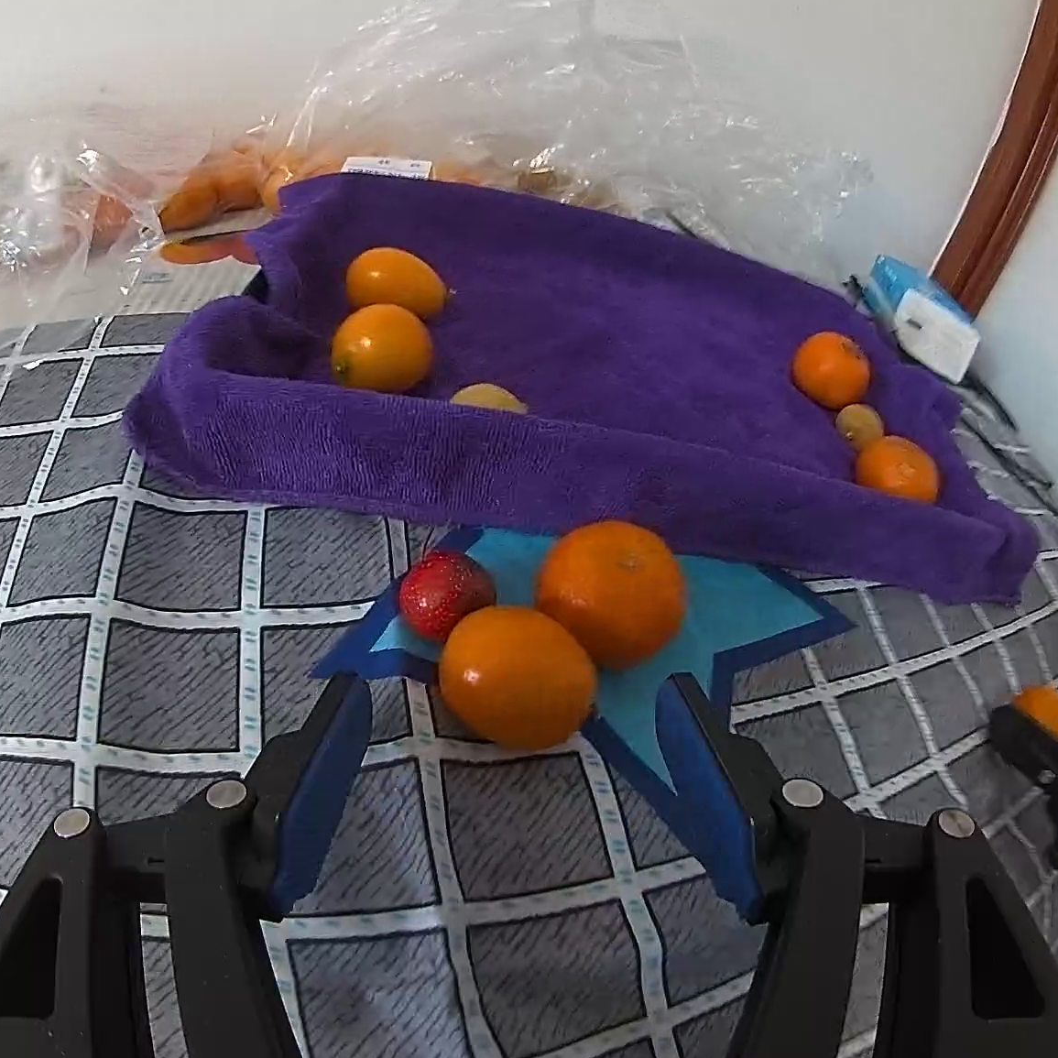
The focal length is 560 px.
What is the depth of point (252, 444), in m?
0.141
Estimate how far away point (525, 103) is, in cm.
30.3
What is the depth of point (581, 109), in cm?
31.2
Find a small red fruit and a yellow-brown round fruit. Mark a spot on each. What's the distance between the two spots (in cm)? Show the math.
Small red fruit: pixel (449, 586), depth ≈ 13.1 cm
Yellow-brown round fruit: pixel (383, 346), depth ≈ 16.9 cm
Gap across the image ≈ 7.7 cm
Depth gap = 16.9 − 13.1 = 3.8 cm
Distance = √(gap across the image² + depth gap²) = √(7.7² + 3.8²) = 8.6 cm
